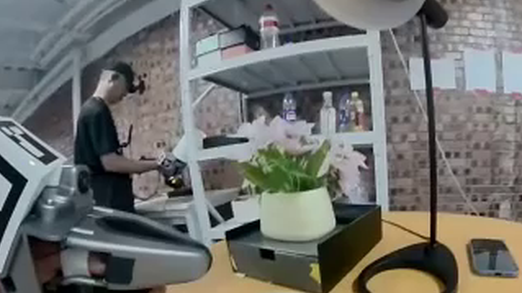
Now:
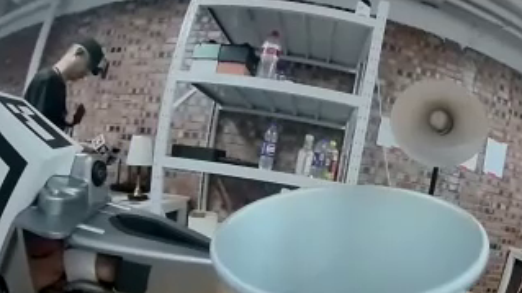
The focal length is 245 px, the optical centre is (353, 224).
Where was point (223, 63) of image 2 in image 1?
[226, 49]
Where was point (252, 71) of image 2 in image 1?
[256, 48]
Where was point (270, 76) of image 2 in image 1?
[273, 46]
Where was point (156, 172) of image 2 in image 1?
[193, 168]
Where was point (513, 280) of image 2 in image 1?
out of view
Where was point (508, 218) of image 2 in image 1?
out of view
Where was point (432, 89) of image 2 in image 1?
out of view
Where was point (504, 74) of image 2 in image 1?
out of view
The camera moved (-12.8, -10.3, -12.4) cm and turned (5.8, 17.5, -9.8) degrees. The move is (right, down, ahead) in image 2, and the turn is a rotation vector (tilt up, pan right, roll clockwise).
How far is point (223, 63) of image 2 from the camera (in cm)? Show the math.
Match in image 1: (226, 49)
Lens distortion: too large to triangulate
Estimated depth: about 95.0 cm
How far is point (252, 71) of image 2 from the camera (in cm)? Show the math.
Match in image 1: (256, 48)
Lens distortion: too large to triangulate
Estimated depth: about 107.5 cm
